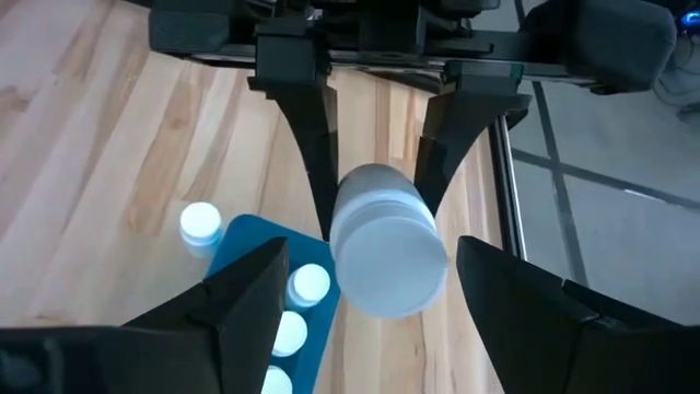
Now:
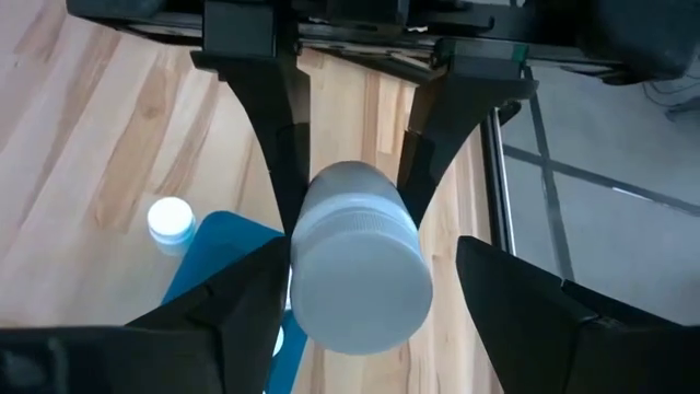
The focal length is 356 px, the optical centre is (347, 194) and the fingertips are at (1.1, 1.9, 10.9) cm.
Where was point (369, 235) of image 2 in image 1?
[396, 221]
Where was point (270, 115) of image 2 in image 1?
[309, 126]
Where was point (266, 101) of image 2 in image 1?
[306, 115]
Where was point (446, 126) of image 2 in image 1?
[456, 133]
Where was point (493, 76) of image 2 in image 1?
[494, 91]
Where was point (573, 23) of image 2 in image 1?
[559, 45]
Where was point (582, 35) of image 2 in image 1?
[566, 56]
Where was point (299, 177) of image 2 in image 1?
[332, 178]
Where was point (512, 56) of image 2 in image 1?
[510, 74]
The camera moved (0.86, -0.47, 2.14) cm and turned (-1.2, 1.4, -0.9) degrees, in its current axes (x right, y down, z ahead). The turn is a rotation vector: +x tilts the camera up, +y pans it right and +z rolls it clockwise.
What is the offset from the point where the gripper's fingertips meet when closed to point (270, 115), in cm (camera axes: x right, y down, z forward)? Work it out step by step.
In image 1: (309, 126)
Lens distortion: small
With the camera's turn undone = (309, 126) rotated by (1.2, -1.4, 0.9) degrees = (301, 117)
Disparity in x = 301 - 270 = 31 px
Pixels from centre = 301 - 347 = -46 px
Depth = (focal length · move right - pixels from centre · move ahead) / disparity = (356 · 0.86 - (-46) · 2.14) / 31 = (306.16 - (-98.44)) / 31 = 404.6 / 31 = 13.1 cm
Right of the camera = (x - centre x) · depth / focal length = (270 - 347) · 13.1 / 356 = -2.8 cm
Down from the camera = (y - centre y) · depth / focal length = (115 - 194) · 13.1 / 356 = -2.9 cm
Offset = (right, down, depth) - fingertips = (-2.8, -2.9, 13.1) - (1.1, 1.9, 10.9) = (-3.9, -4.8, 2.2) cm
Is that point where the fingertips would close? no
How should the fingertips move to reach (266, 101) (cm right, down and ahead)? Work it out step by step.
In image 1: (306, 115)
Lens distortion: small
With the camera's turn undone = (306, 115) rotated by (1.2, -1.4, 0.9) degrees = (298, 106)
Disparity in x = 298 - 266 = 32 px
Pixels from centre = 298 - 347 = -49 px
Depth = (focal length · move right - pixels from centre · move ahead) / disparity = (356 · 0.86 - (-49) · 2.14) / 32 = (306.16 - (-104.86)) / 32 = 411.02 / 32 = 12.8 cm
Right of the camera = (x - centre x) · depth / focal length = (266 - 347) · 12.8 / 356 = -2.9 cm
Down from the camera = (y - centre y) · depth / focal length = (101 - 194) · 12.8 / 356 = -3.3 cm
Offset = (right, down, depth) - fingertips = (-2.9, -3.3, 12.8) - (1.1, 1.9, 10.9) = (-4.0, -5.2, 1.9) cm
Is that point where the fingertips would close? no
